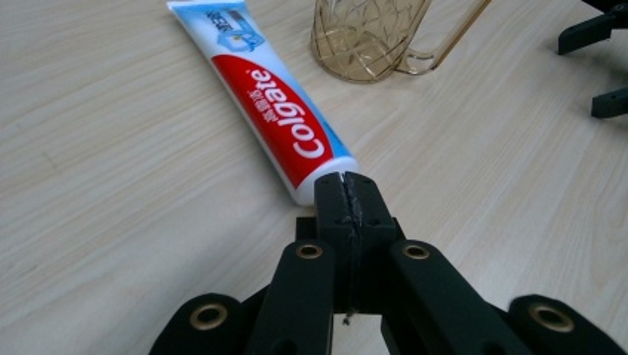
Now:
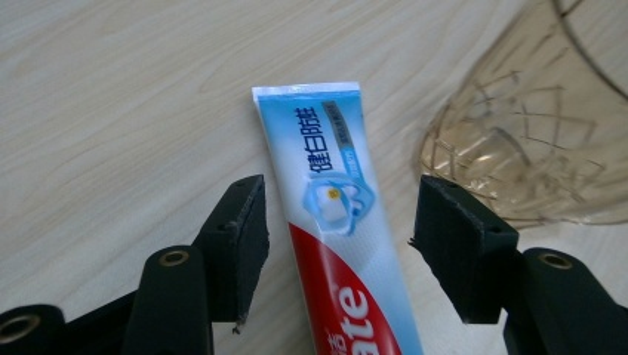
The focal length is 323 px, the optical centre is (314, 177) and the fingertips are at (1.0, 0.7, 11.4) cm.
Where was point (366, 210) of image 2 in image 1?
[260, 43]
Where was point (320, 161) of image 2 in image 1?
[224, 27]
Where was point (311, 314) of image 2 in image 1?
[233, 91]
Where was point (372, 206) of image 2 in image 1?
[265, 44]
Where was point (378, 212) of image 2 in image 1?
[270, 47]
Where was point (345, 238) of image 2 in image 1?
[249, 53]
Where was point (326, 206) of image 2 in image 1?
[233, 43]
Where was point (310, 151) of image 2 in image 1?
[216, 23]
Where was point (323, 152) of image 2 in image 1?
[225, 23]
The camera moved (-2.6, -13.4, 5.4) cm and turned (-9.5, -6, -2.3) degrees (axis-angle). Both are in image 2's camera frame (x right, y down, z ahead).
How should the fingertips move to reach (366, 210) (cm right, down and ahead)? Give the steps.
Match in image 1: (260, 43)
Lens distortion: small
Corrected for the turn = (260, 43) rotated by (9.5, 6, 2.3) degrees = (298, -25)
Disparity in y = -25 - 210 = -235 px
Pixels from centre = -25 - 177 = -202 px
Depth = (focal length · move down - pixels from centre · move ahead) / disparity = (323 · (-13.4) - (-202) · 5.4) / (-235) = (-4328.2 - (-1090.8)) / (-235) = -3237.4 / (-235) = 13.8 cm
Right of the camera = (x - centre x) · depth / focal length = (366 - 314) · 13.8 / 323 = 2.2 cm
Down from the camera = (y - centre y) · depth / focal length = (210 - 177) · 13.8 / 323 = 1.4 cm
From the fingertips = (right, down, depth) - fingertips = (2.2, 1.4, 13.8) - (1.0, 0.7, 11.4) = (1.2, 0.7, 2.4) cm
If I closed now, would that point be between the fingertips? no
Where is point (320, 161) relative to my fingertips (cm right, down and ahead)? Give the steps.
Match in image 1: (224, 27)
Lens distortion: small
Corrected for the turn = (224, 27) rotated by (9.5, 6, 2.3) degrees = (260, -43)
Disparity in y = -43 - 161 = -204 px
Pixels from centre = -43 - 177 = -220 px
Depth = (focal length · move down - pixels from centre · move ahead) / disparity = (323 · (-13.4) - (-220) · 5.4) / (-204) = (-4328.2 - (-1188)) / (-204) = -3140.2 / (-204) = 15.4 cm
Right of the camera = (x - centre x) · depth / focal length = (320 - 314) · 15.4 / 323 = 0.3 cm
Down from the camera = (y - centre y) · depth / focal length = (161 - 177) · 15.4 / 323 = -0.8 cm
From the fingertips = (right, down, depth) - fingertips = (0.3, -0.8, 15.4) - (1.0, 0.7, 11.4) = (-0.7, -1.5, 4.0) cm
If I closed now, would that point be between the fingertips? no
